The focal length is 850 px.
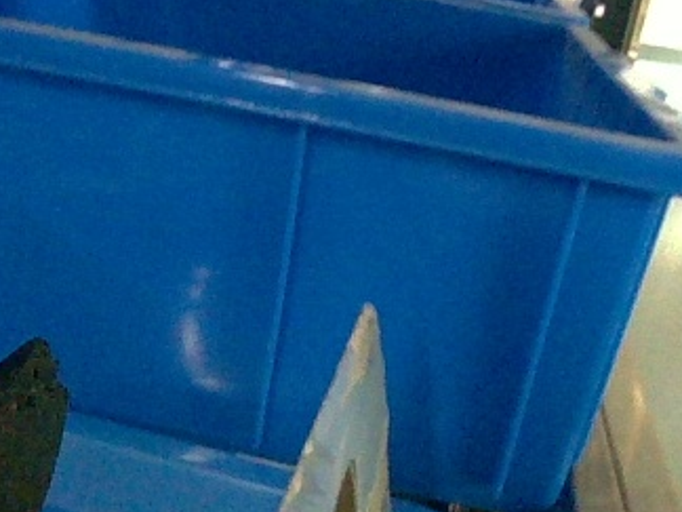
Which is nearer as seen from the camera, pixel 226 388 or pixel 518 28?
pixel 226 388

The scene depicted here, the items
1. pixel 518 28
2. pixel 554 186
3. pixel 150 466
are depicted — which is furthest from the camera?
pixel 518 28

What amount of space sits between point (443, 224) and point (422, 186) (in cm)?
1.7

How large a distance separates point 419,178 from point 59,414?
0.214 m

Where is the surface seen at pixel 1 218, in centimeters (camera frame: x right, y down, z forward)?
(-13.5, -1.5, 33.5)

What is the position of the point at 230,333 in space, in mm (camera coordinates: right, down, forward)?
(-44, 30, 339)

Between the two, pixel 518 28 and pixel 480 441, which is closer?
pixel 480 441

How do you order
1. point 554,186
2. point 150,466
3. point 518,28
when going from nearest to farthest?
point 554,186, point 150,466, point 518,28

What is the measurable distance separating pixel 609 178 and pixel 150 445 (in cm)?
20.7

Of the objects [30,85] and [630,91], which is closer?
[30,85]

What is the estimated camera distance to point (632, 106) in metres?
0.362

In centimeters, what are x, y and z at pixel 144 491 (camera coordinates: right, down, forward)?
(-7.8, 9.4, 34.6)

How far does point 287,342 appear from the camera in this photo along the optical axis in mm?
336

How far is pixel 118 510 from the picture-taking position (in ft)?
1.141

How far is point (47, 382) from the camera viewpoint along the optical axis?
0.095 m

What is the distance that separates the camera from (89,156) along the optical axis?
31.7 centimetres

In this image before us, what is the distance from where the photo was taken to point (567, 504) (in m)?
0.367

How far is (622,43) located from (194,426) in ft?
1.853

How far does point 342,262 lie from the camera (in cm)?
31.9

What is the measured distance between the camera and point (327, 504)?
6.42 inches

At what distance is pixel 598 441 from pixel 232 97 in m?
0.238

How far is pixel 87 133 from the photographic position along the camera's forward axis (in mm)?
313

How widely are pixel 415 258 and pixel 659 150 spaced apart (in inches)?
3.68
